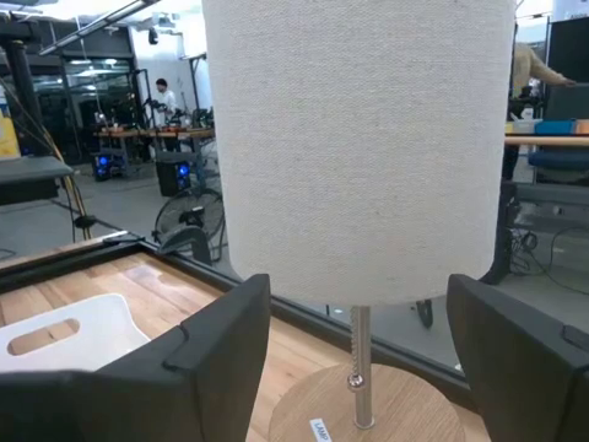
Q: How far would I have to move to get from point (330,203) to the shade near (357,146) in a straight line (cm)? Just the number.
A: 2.9
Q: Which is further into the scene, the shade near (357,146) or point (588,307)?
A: point (588,307)
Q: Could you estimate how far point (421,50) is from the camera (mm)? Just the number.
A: 164
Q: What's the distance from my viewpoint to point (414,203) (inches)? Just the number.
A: 7.1
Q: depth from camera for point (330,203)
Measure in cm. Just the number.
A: 18.6
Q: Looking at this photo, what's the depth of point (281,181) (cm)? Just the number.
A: 19.0
